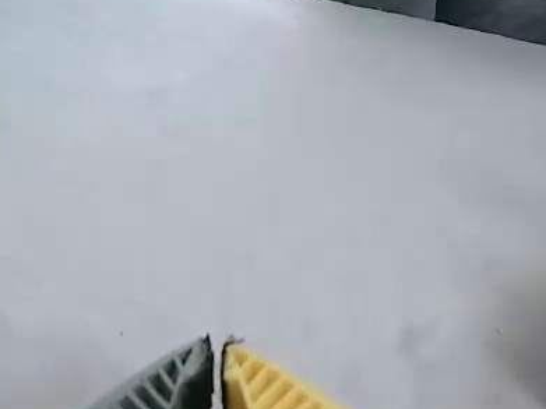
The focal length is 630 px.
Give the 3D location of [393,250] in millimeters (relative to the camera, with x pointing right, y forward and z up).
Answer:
(47, 252, -18)

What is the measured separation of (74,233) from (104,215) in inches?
0.55

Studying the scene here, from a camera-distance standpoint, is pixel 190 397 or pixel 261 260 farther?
pixel 261 260

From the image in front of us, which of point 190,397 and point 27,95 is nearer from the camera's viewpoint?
point 190,397

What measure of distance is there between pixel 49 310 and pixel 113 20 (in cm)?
18.8

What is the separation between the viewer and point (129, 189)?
0.845 ft

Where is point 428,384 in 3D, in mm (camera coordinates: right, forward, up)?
(51, 212, -60)

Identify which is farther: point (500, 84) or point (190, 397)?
point (500, 84)

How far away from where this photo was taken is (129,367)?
20.3 cm

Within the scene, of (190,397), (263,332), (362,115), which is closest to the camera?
(190,397)

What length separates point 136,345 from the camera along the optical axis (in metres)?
0.209

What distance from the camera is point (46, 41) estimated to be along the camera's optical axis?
0.324m

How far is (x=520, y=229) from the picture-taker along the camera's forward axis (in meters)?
0.266

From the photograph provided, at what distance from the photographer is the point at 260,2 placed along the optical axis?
1.233 ft

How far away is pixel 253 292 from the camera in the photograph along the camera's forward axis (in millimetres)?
230

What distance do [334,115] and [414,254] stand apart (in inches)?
3.50

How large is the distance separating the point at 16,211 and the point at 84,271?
4.1 cm

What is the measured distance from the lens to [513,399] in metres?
0.213

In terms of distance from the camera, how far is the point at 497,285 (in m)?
0.245

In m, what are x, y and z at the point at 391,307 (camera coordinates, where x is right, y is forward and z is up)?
(0.043, 0.232, -0.038)

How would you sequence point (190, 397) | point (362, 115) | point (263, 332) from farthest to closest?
point (362, 115) > point (263, 332) > point (190, 397)

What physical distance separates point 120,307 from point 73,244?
0.034 meters

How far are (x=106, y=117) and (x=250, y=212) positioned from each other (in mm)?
85
